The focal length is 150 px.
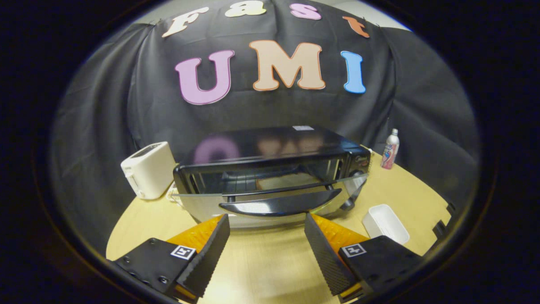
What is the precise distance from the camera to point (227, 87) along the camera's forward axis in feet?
1.867

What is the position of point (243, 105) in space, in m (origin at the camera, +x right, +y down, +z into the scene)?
(-0.117, -0.242, 0.620)

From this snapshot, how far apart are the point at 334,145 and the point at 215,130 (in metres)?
0.564

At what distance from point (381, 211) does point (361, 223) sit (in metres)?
0.064

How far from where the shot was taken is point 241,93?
593 millimetres

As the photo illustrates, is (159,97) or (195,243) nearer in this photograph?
(195,243)

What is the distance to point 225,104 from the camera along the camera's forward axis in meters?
0.604

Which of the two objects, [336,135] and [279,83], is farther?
[279,83]

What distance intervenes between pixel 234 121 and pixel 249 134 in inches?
14.10

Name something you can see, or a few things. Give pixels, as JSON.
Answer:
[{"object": "toaster oven", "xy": [272, 170]}]

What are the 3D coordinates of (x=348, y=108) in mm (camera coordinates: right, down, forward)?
(428, -278, 692)

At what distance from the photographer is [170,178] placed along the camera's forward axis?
431mm

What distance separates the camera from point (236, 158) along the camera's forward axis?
199 millimetres

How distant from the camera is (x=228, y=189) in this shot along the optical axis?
33.8cm

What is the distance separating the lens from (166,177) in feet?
1.356

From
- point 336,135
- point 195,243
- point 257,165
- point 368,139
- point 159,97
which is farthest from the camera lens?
point 368,139

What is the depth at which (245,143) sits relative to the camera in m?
0.266

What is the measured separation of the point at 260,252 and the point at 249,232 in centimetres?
5.9
